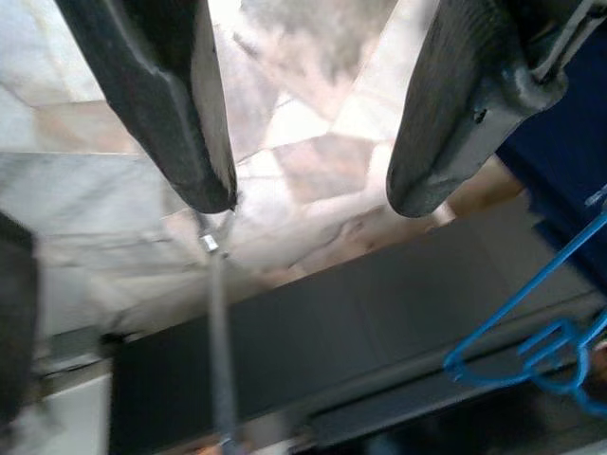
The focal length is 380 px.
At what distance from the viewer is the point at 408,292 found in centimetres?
95.5

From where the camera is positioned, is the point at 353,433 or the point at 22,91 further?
the point at 353,433

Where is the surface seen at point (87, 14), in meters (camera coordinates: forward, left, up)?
(0.080, 0.045, 0.046)

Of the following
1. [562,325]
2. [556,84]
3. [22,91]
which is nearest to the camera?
[556,84]

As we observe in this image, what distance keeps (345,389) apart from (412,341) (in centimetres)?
19.1

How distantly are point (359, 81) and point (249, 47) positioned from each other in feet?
0.88

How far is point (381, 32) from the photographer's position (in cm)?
80.9

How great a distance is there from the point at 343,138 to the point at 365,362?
563mm

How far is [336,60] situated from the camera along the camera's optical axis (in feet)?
2.72

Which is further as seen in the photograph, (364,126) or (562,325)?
(364,126)

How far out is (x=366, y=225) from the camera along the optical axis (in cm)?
129.5

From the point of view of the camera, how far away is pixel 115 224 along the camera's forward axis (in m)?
1.00

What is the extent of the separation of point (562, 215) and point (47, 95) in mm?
950

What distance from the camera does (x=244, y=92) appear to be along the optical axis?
83.0 centimetres

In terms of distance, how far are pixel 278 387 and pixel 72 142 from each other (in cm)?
72.1

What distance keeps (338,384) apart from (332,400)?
68 mm

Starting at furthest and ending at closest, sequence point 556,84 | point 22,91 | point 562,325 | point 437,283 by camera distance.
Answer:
point 437,283 > point 22,91 > point 562,325 > point 556,84

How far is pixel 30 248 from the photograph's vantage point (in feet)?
3.01

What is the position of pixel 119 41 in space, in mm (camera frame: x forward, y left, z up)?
(80, 39, 40)

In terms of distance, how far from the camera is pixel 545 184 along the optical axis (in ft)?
2.02

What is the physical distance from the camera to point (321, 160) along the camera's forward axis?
1033mm

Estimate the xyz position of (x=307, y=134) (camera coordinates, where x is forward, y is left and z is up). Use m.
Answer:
(0.954, -0.010, 0.245)
